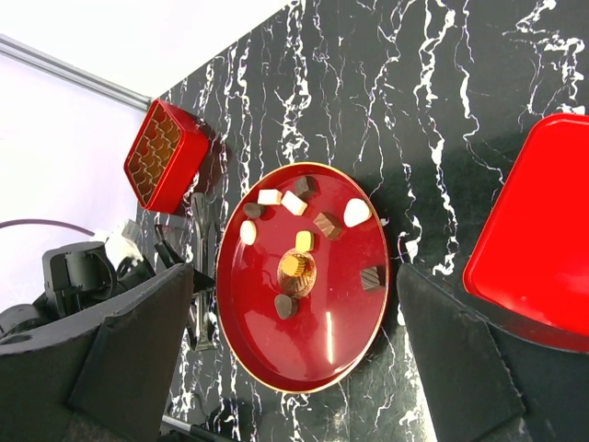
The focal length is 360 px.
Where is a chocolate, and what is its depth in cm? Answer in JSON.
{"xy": [326, 221], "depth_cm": 46.0}
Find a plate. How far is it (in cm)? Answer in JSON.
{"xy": [301, 354], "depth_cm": 47.1}
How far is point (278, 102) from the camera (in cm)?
59.1
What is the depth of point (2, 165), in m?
0.717
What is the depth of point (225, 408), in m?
0.554
